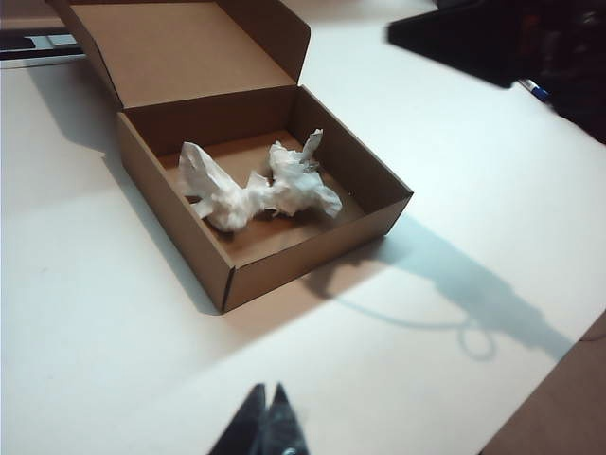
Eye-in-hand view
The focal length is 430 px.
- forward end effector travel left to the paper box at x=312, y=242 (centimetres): 23.0
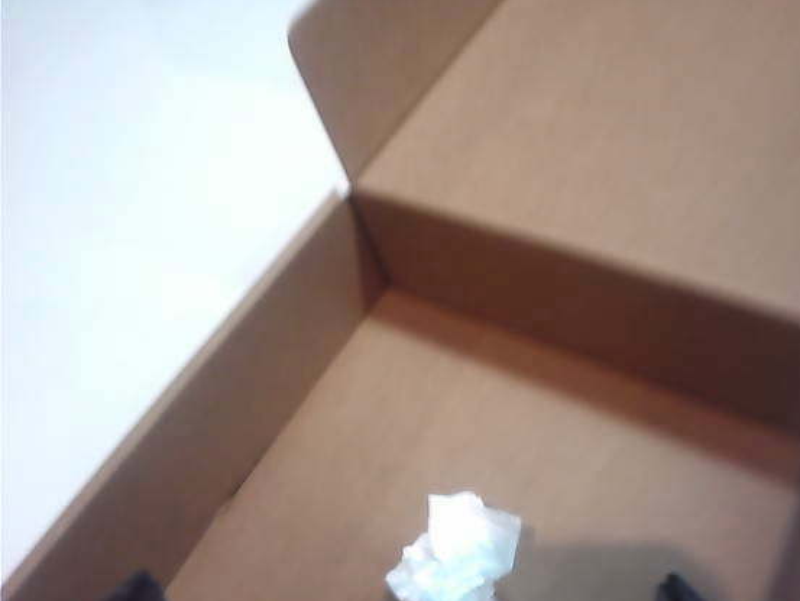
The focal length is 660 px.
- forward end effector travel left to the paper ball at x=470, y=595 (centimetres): 6.2
